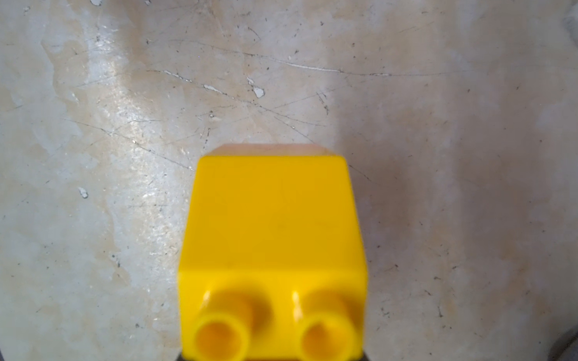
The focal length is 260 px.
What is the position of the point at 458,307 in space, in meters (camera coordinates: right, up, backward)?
(0.123, -0.087, -0.206)

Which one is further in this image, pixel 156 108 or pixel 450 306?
pixel 450 306

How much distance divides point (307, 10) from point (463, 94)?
0.359 ft

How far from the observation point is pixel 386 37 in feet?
0.53

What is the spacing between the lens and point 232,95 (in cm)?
16.3

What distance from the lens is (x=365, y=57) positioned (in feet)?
0.54

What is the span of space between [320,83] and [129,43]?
12.2cm

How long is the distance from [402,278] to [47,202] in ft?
0.84

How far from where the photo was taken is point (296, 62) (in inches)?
6.37

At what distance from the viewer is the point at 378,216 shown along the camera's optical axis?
7.36 inches

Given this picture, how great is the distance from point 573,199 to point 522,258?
48mm

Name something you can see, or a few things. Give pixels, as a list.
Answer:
- yellow lego [274, 248]

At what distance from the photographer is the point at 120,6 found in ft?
0.48

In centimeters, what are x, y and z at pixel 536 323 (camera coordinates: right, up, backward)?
(18.1, -9.8, -21.3)

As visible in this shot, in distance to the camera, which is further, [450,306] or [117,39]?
[450,306]

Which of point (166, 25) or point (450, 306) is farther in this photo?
point (450, 306)

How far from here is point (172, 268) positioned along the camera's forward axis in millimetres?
186

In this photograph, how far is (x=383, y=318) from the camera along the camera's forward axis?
8.05 inches
